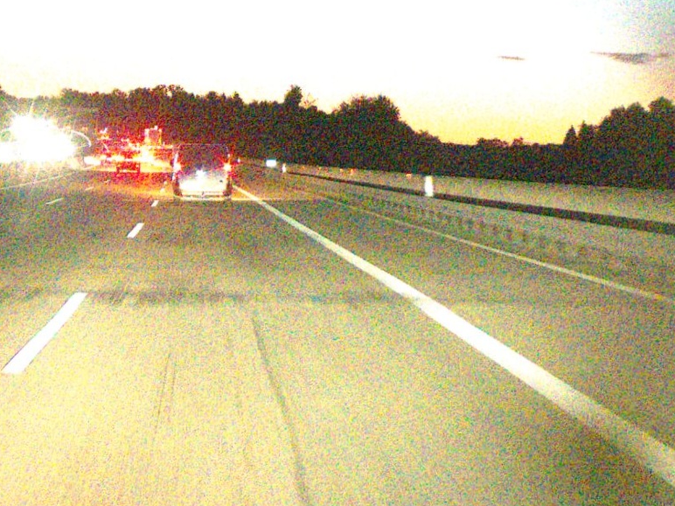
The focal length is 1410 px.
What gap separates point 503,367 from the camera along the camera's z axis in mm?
11219

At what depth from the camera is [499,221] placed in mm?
28131

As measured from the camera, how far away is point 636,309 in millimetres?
15774

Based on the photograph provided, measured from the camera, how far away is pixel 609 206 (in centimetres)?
2511

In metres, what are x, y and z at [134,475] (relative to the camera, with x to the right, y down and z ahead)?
(-1.01, 1.05, 7.01)

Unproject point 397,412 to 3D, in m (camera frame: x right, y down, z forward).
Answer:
(0.37, 0.96, 9.08)

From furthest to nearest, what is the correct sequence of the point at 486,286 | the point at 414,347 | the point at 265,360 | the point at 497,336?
1. the point at 486,286
2. the point at 497,336
3. the point at 414,347
4. the point at 265,360

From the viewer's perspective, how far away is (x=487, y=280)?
63.5 ft

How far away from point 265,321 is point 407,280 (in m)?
5.57

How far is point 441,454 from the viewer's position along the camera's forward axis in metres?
7.72

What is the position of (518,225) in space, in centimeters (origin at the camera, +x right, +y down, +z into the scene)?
(333, -49, 2645)

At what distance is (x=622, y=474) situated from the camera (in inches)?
290

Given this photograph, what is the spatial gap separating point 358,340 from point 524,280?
23.6 feet

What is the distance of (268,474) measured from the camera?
7.14m

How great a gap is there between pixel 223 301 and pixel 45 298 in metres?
1.96

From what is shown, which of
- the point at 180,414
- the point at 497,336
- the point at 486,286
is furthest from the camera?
the point at 486,286

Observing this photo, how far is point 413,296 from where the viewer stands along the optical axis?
55.0 ft

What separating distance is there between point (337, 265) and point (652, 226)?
5.09 metres

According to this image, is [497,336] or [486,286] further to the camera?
[486,286]

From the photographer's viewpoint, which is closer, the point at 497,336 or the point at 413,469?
the point at 413,469

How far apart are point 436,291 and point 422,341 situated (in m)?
4.95

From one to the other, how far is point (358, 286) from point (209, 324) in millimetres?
4758

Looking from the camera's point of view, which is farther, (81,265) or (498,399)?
(81,265)
